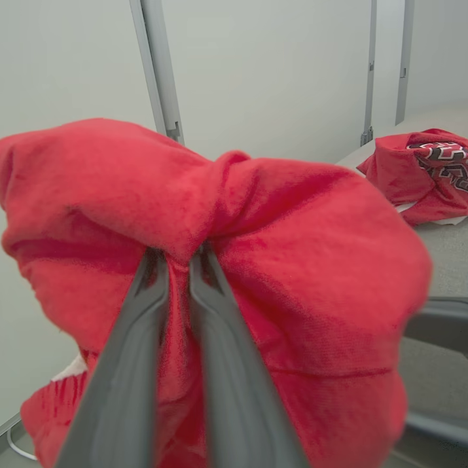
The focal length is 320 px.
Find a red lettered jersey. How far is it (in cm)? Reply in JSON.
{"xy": [432, 171], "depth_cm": 40.1}
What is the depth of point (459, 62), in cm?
113.3
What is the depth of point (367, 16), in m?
1.240
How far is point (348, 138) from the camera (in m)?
1.371
